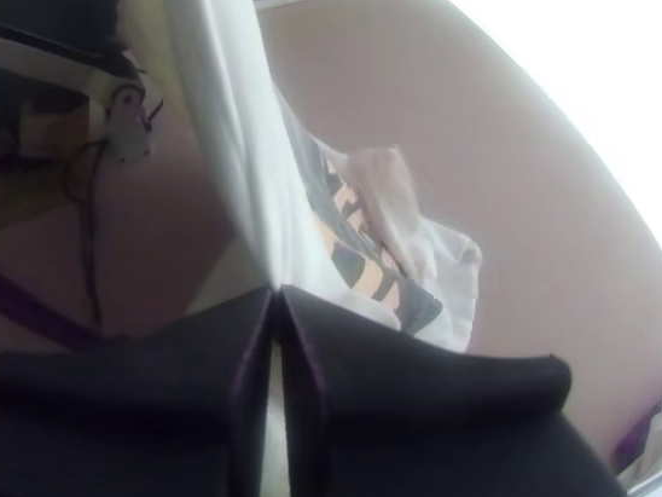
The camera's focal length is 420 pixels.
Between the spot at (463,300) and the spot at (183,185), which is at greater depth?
spot at (183,185)
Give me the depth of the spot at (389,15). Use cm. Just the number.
70.8
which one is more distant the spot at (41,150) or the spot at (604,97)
spot at (41,150)
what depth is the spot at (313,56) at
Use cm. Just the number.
65.1
